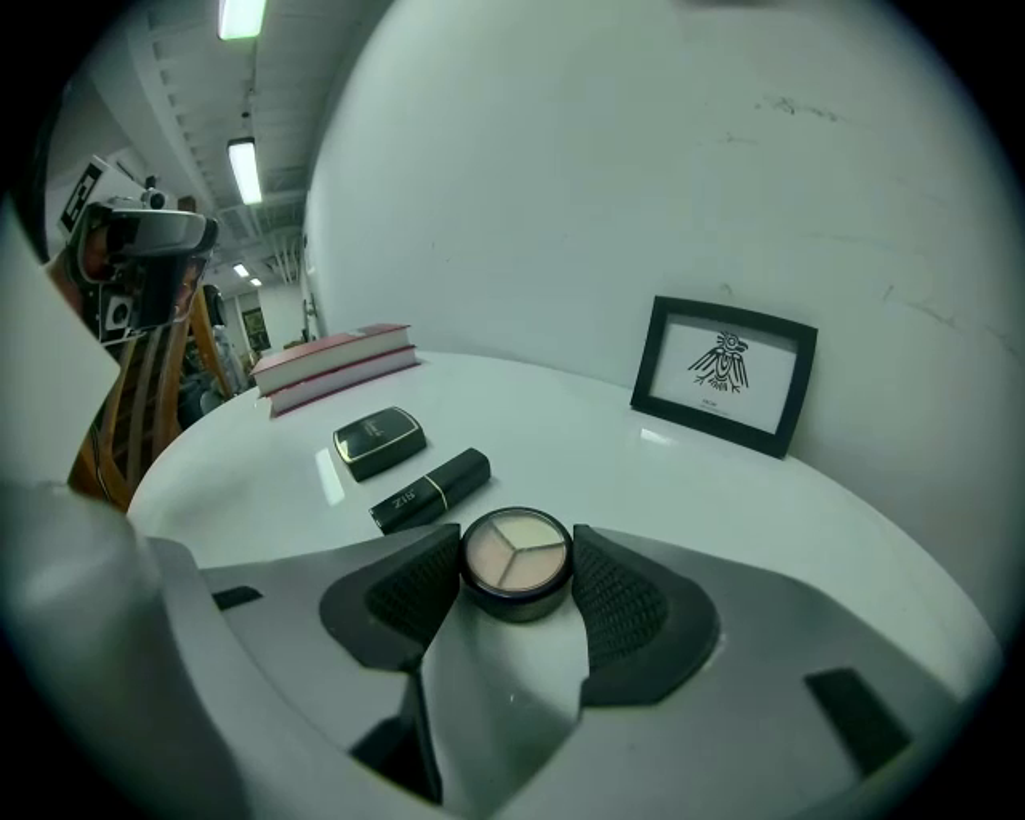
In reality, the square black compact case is 65 mm wide.
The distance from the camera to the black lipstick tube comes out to 128 mm.
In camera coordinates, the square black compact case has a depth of 172 mm.
